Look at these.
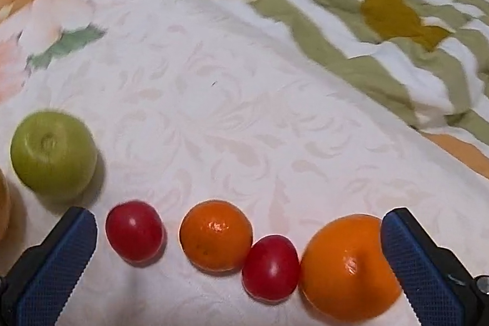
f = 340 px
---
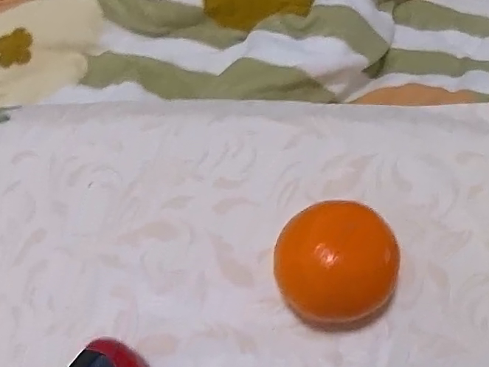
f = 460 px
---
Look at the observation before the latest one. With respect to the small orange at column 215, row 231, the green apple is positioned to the left in the frame.
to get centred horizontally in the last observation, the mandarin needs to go left.
